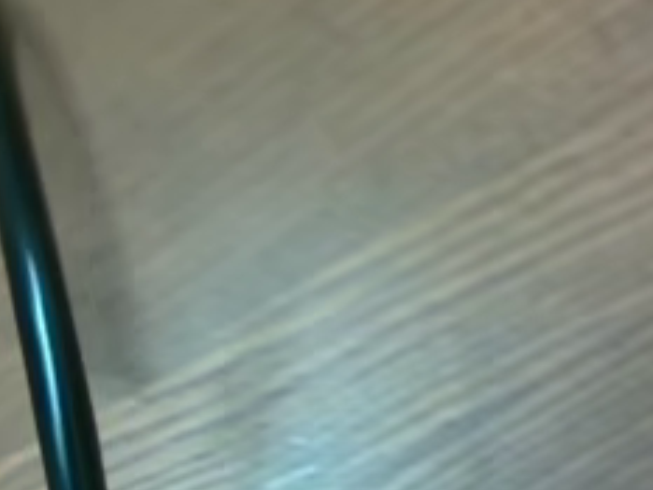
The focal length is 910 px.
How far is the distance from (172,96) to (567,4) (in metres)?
0.162

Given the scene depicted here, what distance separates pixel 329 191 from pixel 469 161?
0.054 m

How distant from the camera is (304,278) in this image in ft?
1.189

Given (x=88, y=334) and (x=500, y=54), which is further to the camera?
(x=500, y=54)

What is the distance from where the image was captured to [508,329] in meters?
0.350

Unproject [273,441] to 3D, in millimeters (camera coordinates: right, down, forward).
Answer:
(-21, 73, 342)

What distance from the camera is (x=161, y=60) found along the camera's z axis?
401mm

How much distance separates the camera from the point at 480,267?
0.358m

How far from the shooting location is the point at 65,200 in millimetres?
382

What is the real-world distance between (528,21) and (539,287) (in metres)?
0.110

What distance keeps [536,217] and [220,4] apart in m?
0.163

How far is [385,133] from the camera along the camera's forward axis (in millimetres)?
380

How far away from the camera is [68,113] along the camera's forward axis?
0.397 meters

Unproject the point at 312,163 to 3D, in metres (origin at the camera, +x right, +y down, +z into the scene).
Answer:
(-0.007, -0.033, 0.378)

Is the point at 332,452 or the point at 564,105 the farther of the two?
the point at 564,105

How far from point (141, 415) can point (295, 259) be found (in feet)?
0.284

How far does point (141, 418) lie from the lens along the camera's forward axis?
0.349m

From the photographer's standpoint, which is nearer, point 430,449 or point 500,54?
point 430,449

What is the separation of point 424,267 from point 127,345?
0.119 metres

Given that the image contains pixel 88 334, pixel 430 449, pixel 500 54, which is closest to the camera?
pixel 430 449

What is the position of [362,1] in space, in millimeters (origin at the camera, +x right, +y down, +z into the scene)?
(13, -103, 401)

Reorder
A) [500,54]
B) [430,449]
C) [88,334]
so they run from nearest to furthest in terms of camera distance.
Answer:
[430,449], [88,334], [500,54]

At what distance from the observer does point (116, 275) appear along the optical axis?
0.369 meters
